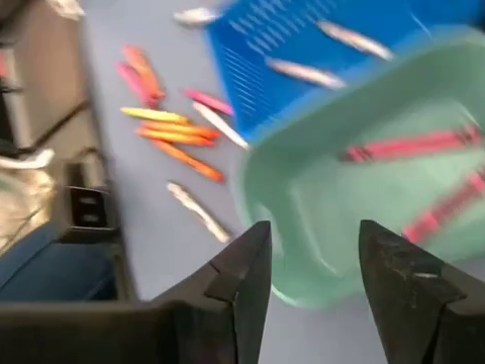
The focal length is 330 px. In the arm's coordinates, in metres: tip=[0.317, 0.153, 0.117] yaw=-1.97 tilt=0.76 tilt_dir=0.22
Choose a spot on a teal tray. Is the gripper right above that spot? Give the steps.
Teal tray: pixel (298, 202)
Going straight down, the gripper lands at: (391, 248)
Offset right in the image ≈ -0.063 m
Offset up in the image ≈ 0.033 m
Image right, in the arm's axes = (cos(yaw), sin(yaw)) = (cos(-1.97), sin(-1.97)) = (-0.389, -0.921)
Image up, in the arm's axes = (-sin(yaw), cos(yaw)) = (0.921, -0.389)
Move = offset right × image right + offset up × image up = -0.063 × (-0.389, -0.921) + 0.033 × (0.921, -0.389) = (0.055, 0.045) m
Target = tip + move = (0.317, 0.153) + (0.055, 0.045) = (0.372, 0.198) m
Length of the move = √(0.055² + 0.045²) = 0.071 m
Lined up (within 0.02 m)? 0.071 ≥ 0.02, so no
